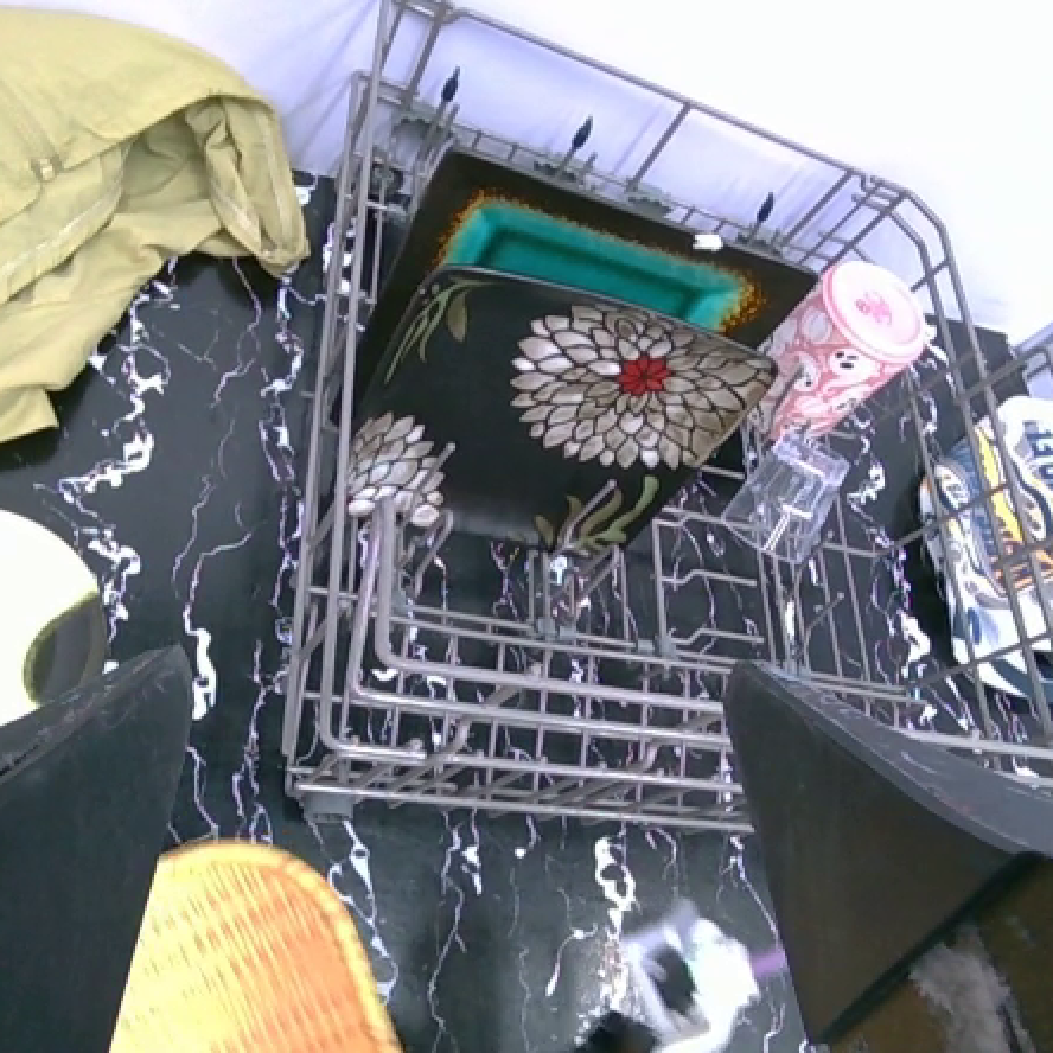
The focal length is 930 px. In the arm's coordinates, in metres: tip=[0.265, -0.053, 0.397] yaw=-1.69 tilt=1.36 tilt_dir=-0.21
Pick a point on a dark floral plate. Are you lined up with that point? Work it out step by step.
Dark floral plate: pixel (544, 409)
Spot straight below the gripper: (218, 897)
Gap right in the picture ≈ 0.133 m
Gap up in the picture ≈ 0.250 m
Picture right, in the arm's axes = (cos(yaw), sin(yaw)) = (cos(-1.69), sin(-1.69)) = (-0.119, -0.993)
Picture up, in the arm's axes = (-sin(yaw), cos(yaw)) = (0.993, -0.119)
Move = gap right × picture right + gap up × picture up = 0.133 × (-0.119, -0.993) + 0.250 × (0.993, -0.119) = (0.232, -0.162) m
Goal = tip + move = (0.265, -0.053) + (0.232, -0.162) = (0.497, -0.215) m
Distance to move = √(0.232² + (-0.162)²) = 0.283 m
Lined up (within 0.02 m)? 0.283 ≥ 0.02, so no
